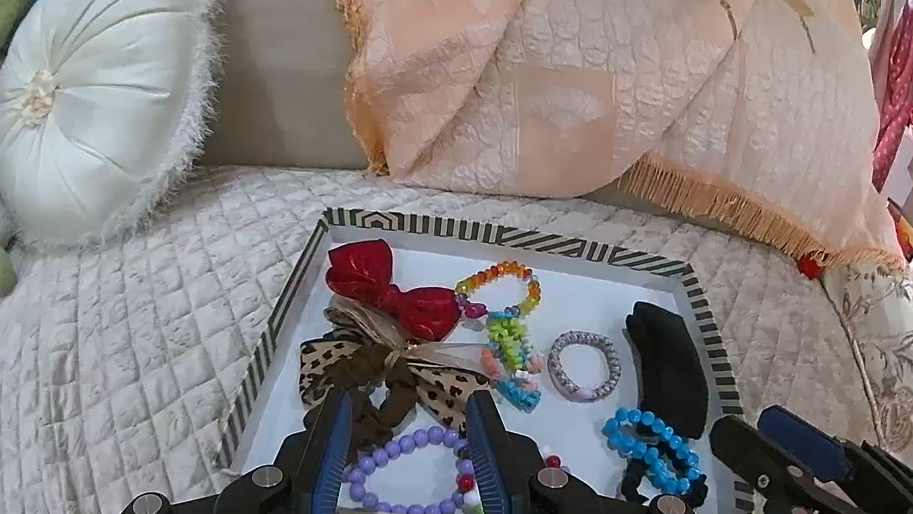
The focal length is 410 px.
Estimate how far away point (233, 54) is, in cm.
38.2
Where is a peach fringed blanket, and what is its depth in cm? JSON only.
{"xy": [548, 33], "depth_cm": 30.6}
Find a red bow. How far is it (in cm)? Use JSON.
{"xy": [362, 269], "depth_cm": 29.6}
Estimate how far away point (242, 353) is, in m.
0.283
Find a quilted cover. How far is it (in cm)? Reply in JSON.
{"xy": [80, 393], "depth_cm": 24.5}
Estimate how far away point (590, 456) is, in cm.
22.7
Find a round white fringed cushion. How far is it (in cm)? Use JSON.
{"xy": [102, 93], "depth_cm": 27.5}
